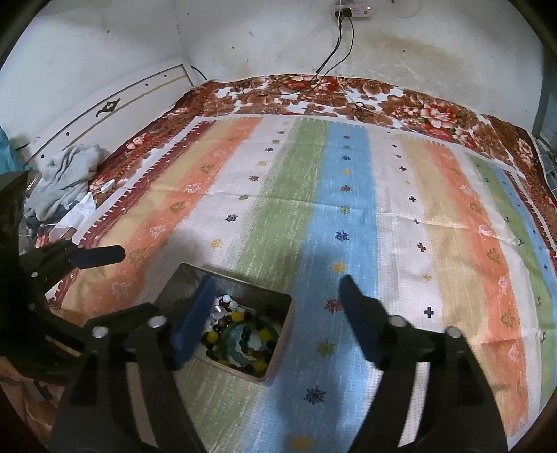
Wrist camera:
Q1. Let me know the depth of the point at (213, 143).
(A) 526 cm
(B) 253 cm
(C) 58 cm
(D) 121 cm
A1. C

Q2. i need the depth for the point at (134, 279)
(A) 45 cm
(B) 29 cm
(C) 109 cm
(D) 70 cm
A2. B

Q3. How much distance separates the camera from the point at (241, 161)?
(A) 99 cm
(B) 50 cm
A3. B

